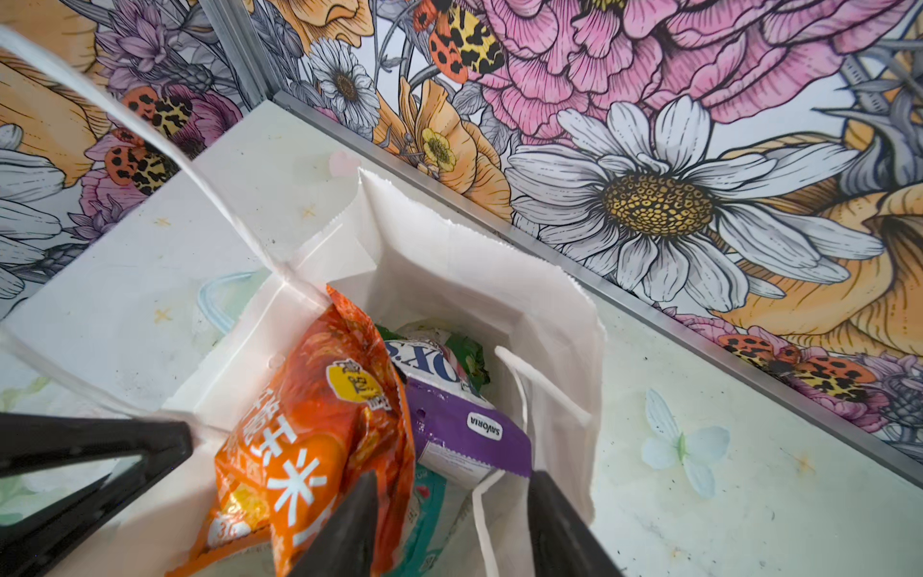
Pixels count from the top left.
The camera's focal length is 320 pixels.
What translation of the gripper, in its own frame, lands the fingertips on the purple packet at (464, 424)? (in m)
0.009 metres to the right; 0.054 metres down; 0.076 metres forward
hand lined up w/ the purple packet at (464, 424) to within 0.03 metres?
nope
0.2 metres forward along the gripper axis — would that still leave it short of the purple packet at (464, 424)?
nope
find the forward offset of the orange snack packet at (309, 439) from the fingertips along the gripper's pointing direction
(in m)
0.021 metres
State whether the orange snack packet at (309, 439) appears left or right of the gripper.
left
